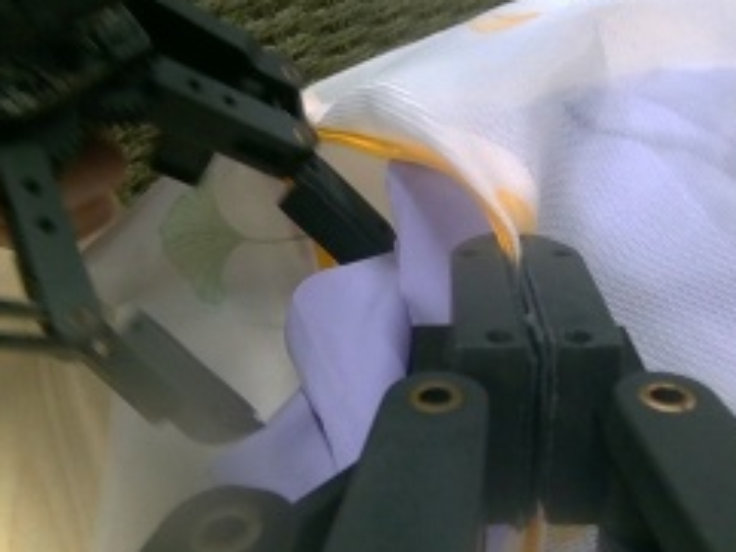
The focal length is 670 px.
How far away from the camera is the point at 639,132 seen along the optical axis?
178mm

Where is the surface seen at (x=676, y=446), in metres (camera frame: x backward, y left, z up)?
(-0.060, -0.029, -0.016)

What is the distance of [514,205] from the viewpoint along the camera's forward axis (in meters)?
0.135

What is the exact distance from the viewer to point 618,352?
0.077 meters

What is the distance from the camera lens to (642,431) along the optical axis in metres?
0.063

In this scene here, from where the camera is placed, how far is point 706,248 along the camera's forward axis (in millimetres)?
154

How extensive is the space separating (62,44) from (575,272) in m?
0.134

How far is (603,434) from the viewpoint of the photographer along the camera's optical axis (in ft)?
0.253

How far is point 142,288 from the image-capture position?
0.931ft

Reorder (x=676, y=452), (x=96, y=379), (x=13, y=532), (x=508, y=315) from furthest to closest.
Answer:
1. (x=96, y=379)
2. (x=13, y=532)
3. (x=508, y=315)
4. (x=676, y=452)

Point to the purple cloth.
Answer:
(331,343)

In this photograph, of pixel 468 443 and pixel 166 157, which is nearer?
pixel 468 443

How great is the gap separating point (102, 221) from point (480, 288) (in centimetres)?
16.6

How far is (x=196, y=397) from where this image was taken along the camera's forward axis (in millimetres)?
171

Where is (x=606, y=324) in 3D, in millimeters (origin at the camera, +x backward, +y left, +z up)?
(-80, -30, -6)

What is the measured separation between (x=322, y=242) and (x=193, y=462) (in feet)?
0.291

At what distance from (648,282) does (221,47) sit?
135 millimetres

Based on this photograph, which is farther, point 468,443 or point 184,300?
point 184,300
